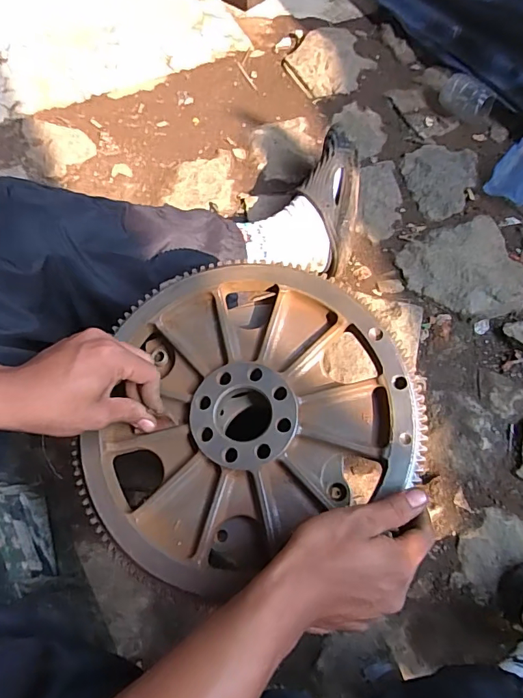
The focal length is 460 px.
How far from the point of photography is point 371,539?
328mm

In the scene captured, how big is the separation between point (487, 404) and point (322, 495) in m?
0.423

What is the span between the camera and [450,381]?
2.343 ft

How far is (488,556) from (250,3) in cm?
126.1

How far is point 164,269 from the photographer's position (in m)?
0.602

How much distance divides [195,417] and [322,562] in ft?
0.546

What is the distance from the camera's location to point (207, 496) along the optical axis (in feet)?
1.334

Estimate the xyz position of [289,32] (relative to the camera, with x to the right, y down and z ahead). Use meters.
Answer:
(0.066, -0.733, 1.063)

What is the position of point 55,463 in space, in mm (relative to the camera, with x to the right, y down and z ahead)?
(-307, 171, 682)

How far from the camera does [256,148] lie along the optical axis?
0.910 m

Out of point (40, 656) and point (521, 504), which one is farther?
point (521, 504)

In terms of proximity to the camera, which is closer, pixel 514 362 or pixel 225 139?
pixel 514 362

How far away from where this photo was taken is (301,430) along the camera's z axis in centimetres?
41.3

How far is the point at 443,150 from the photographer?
0.875m

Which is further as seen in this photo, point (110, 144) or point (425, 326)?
point (110, 144)

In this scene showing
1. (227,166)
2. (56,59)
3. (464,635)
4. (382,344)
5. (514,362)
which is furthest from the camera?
(56,59)

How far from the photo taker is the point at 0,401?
1.080 ft

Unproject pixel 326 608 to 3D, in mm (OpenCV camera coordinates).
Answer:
(45, 182, 321)

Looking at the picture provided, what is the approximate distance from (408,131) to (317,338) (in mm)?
675

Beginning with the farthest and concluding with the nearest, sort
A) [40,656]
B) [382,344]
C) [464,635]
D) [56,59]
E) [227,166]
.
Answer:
[56,59] → [227,166] → [464,635] → [382,344] → [40,656]

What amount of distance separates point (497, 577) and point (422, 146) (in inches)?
29.32

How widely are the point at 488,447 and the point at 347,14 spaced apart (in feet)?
3.351

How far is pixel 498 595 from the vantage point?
0.588 metres
